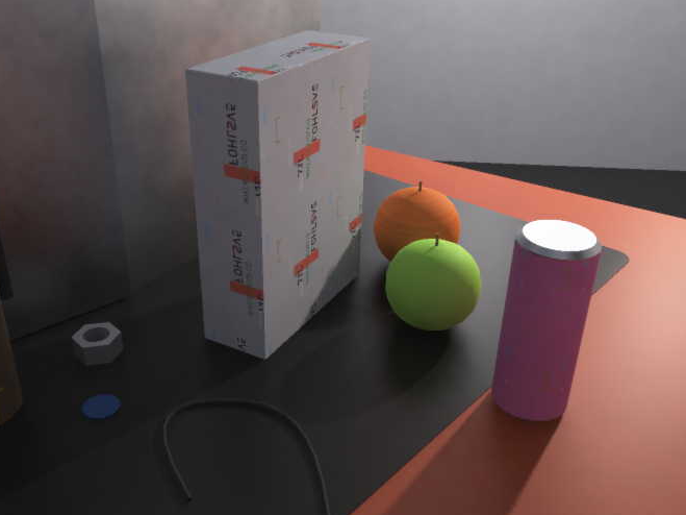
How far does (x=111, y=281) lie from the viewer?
621 millimetres

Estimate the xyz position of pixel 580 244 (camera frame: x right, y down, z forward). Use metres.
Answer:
(0.147, -0.008, 0.459)

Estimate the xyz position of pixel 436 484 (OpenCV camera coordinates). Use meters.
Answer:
(0.058, 0.141, 0.458)

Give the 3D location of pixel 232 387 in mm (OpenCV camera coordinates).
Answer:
(-81, 95, 535)

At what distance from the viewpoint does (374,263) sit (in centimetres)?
71.2

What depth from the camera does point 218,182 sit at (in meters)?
0.52

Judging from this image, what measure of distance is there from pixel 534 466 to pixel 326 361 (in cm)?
17.3

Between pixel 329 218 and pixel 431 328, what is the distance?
0.401ft

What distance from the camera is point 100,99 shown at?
556 millimetres

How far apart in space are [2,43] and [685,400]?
1.779 feet

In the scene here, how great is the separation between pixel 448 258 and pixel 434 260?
1.1cm

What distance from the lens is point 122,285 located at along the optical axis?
0.63 m

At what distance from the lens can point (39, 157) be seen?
538mm

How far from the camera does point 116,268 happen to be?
61.9 cm

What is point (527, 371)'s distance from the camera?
1.612 ft

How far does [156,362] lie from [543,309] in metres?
0.29

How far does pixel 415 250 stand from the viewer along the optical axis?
58.6cm
